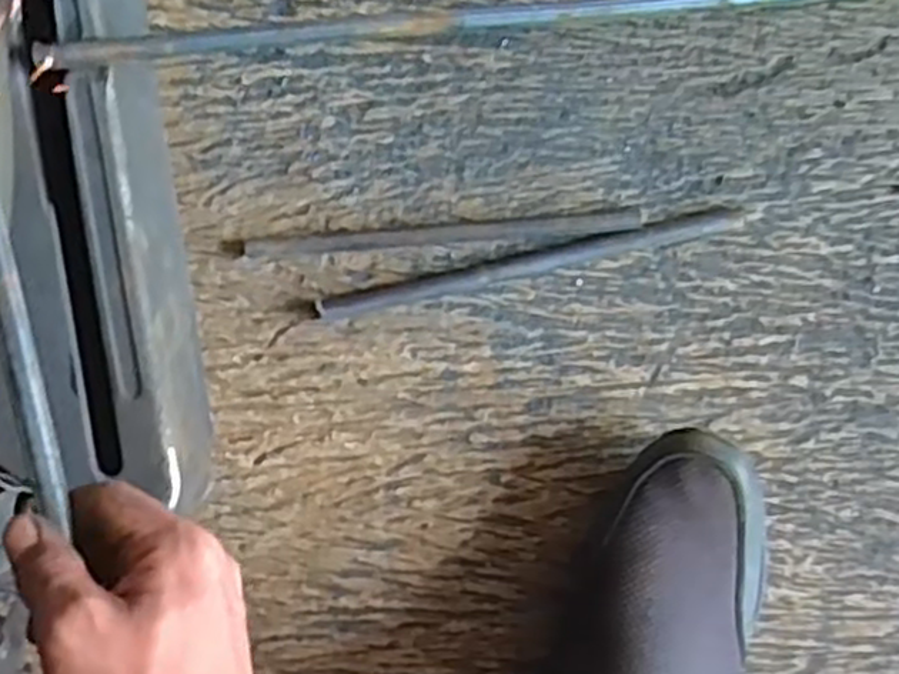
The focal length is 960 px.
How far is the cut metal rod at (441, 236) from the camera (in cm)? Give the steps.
Edge pixels: (241, 251), (641, 219)
True size ≈ 22.8 cm
Size in the image = sqrt((641 - 241)^2 + (251 - 219)^2) = 401 px
Distance from the camera = focal length * true size / size in the image = 960 * 22.8 / 401 = 54.6 cm
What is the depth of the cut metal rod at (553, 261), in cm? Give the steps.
Edge pixels: (316, 312), (741, 215)
True size ≈ 24.9 cm
Size in the image = sqrt((741 - 316)^2 + (312 - 215)^2) = 436 px
Distance from the camera = focal length * true size / size in the image = 960 * 24.9 / 436 = 54.8 cm
